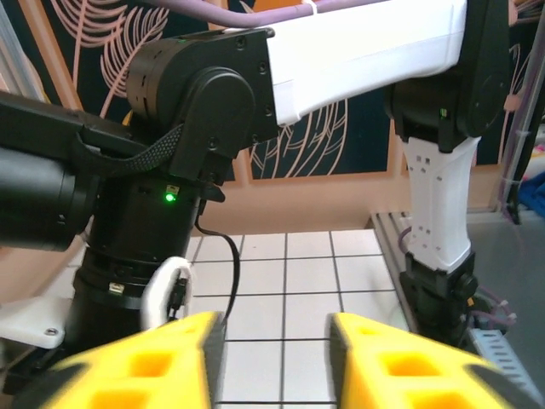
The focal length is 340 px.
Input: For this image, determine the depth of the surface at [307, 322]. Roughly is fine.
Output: 564 millimetres
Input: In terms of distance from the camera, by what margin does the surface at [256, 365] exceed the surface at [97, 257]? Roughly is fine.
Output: 320 millimetres
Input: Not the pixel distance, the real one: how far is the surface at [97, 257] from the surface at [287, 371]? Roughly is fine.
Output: 394 millimetres
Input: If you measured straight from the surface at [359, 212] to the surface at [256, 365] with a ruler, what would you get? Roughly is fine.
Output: 458 millimetres
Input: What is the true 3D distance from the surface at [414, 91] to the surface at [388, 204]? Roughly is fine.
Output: 520 millimetres
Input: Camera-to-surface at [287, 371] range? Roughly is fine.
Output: 492 millimetres
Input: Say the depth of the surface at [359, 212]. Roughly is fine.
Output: 823 millimetres
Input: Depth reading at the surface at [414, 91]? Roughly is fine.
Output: 319 millimetres
